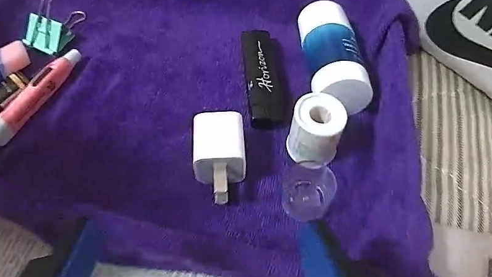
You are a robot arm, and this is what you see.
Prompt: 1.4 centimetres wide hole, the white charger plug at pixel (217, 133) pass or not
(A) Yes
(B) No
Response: B

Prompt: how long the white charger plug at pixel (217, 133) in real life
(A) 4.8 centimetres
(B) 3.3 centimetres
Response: A

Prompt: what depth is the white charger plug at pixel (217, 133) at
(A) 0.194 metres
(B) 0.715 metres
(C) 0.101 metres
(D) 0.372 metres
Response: A

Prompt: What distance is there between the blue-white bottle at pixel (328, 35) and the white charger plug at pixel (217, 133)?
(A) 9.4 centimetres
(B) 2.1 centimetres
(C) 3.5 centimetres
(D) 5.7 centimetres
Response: A

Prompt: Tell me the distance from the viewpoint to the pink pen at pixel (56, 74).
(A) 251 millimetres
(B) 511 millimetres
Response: A

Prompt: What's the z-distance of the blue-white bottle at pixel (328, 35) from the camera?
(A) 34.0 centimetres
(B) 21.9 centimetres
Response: B

